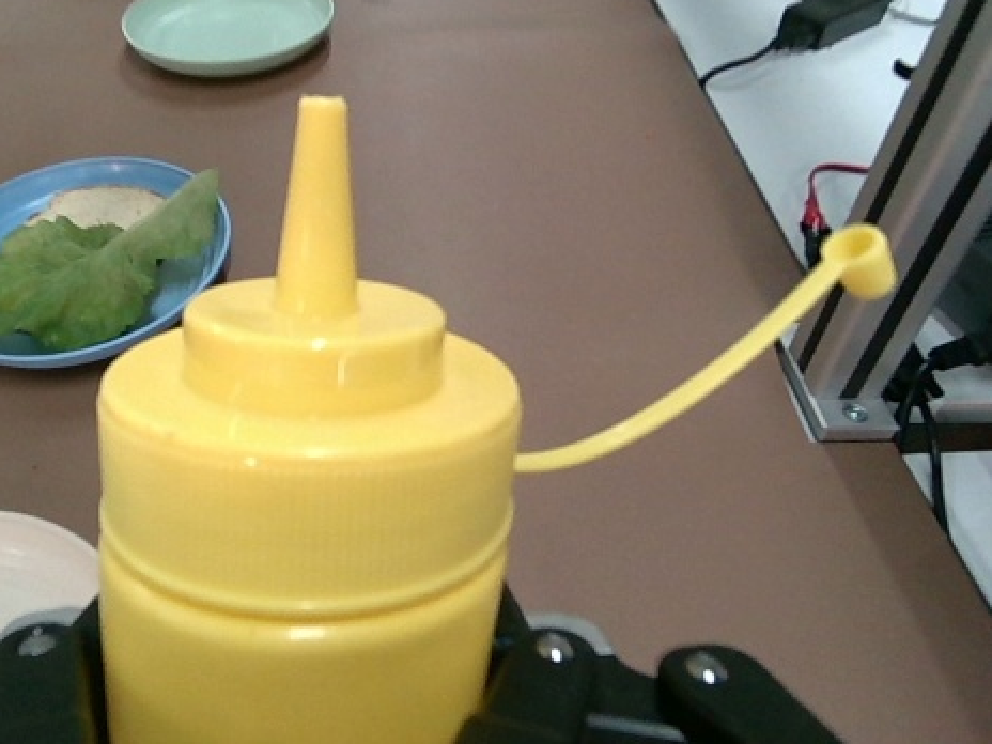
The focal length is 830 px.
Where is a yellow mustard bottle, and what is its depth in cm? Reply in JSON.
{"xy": [308, 443], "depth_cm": 8.7}
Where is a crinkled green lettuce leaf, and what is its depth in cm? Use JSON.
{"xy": [69, 287], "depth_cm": 48.9}
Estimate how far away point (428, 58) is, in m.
0.758
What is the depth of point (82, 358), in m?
0.462
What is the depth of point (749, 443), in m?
0.439
